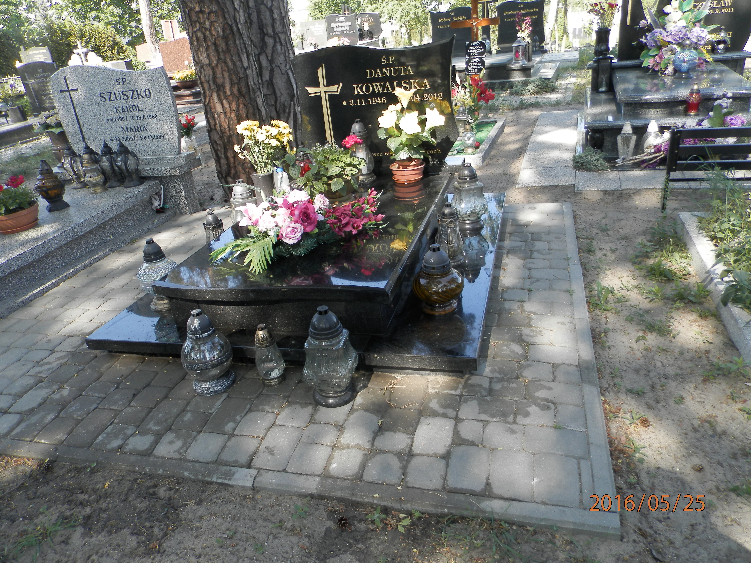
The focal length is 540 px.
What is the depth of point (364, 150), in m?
3.29
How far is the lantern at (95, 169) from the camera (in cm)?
431.3
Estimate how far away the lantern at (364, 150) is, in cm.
335.3
